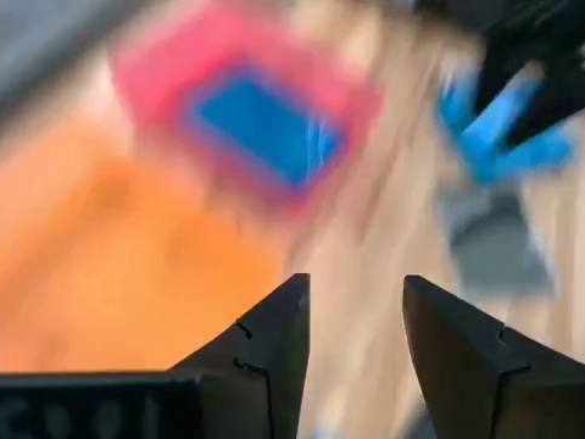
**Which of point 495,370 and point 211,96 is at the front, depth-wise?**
Looks like point 495,370.

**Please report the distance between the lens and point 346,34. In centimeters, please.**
Point 346,34 sits about 61.6 cm away.

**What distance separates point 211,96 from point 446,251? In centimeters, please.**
~34.8 cm

